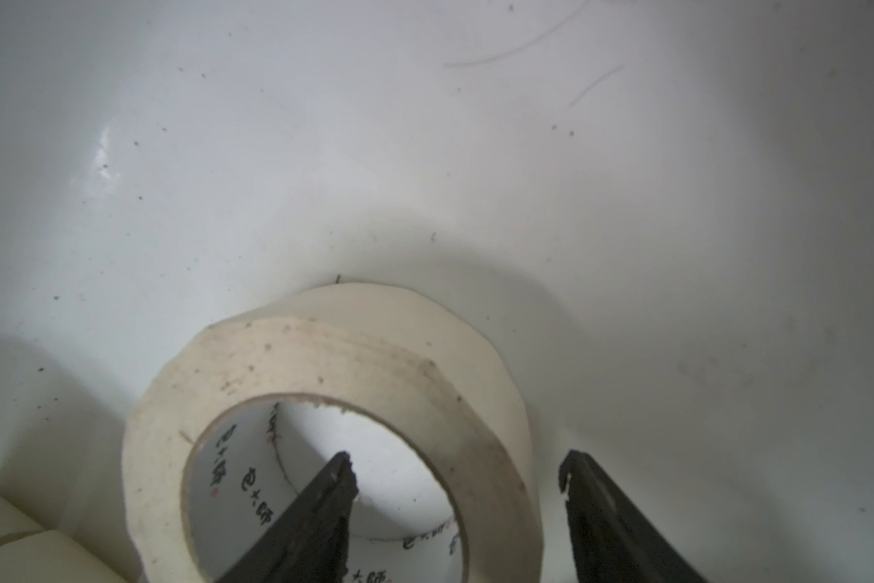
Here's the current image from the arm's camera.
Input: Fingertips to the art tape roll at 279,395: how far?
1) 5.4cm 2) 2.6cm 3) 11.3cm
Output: 1)
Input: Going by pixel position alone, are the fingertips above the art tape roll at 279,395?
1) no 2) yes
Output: 1)
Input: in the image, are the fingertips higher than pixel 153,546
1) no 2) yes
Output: 2)
